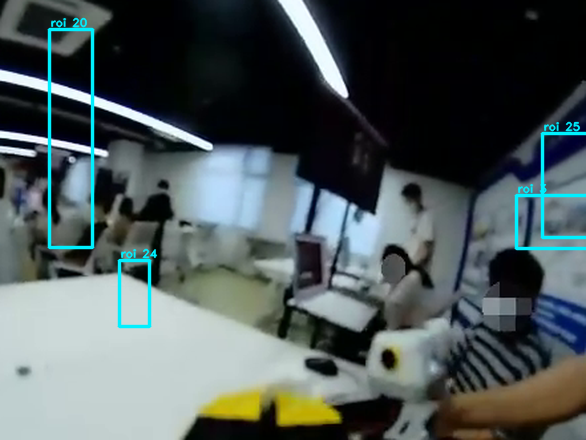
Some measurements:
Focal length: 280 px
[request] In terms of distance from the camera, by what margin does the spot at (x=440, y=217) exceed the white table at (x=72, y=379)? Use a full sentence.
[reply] The extra depth of the spot at (x=440, y=217) over the white table at (x=72, y=379) is 3.60 m.
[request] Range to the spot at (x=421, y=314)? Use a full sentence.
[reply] In camera coordinates, the spot at (x=421, y=314) has a depth of 1.54 m.
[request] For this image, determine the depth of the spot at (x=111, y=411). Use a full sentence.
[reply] Seen from the camera, the spot at (x=111, y=411) lies at a depth of 0.31 m.
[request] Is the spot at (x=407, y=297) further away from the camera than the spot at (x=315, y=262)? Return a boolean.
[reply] true
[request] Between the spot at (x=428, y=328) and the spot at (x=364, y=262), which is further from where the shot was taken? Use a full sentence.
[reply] Of the spot at (x=364, y=262) and the spot at (x=428, y=328), the one farther from the camera is the spot at (x=364, y=262).
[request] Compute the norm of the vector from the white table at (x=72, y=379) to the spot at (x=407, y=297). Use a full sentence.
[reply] Taking depth into account, the white table at (x=72, y=379) and the spot at (x=407, y=297) are 1.70 m apart.
